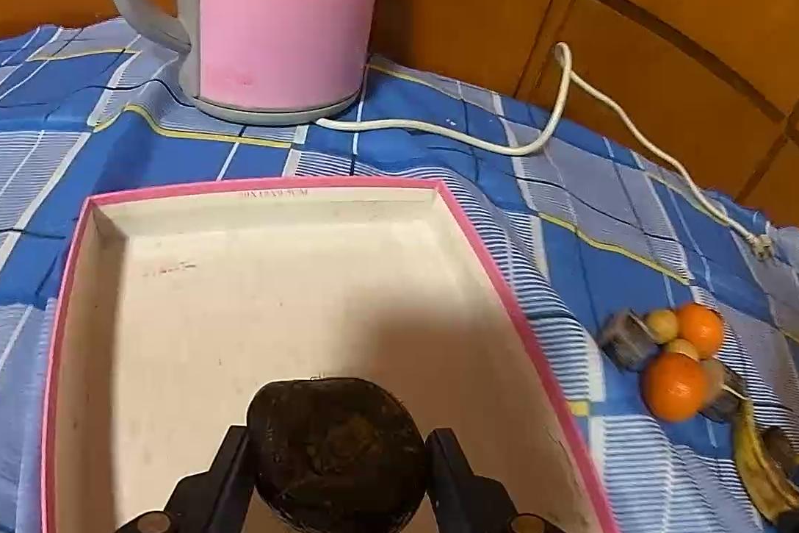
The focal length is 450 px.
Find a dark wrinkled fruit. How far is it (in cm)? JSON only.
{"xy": [340, 448], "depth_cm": 10.7}
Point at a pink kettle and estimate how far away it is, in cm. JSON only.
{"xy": [278, 0], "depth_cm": 22.2}
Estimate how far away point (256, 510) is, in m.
0.147
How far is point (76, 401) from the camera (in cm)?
14.7
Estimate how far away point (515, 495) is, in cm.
16.4
